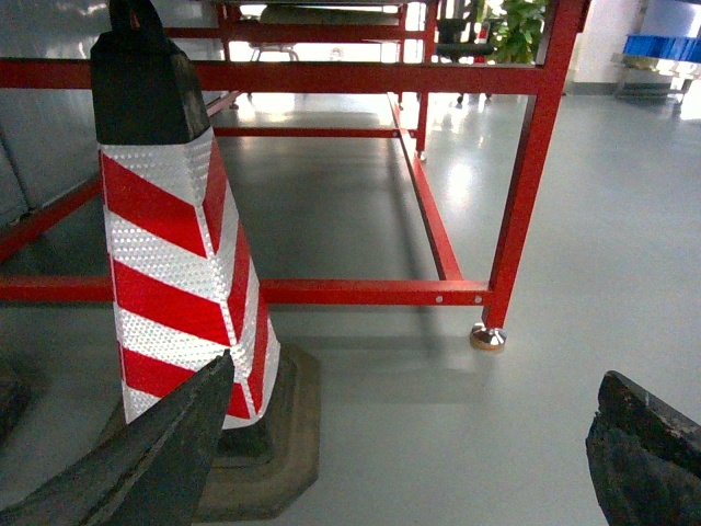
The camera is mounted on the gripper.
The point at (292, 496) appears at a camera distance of 65.8 cm.
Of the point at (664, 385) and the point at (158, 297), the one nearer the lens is the point at (158, 297).
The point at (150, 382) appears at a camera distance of 60.8 cm.
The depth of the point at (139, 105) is 47.1 cm.
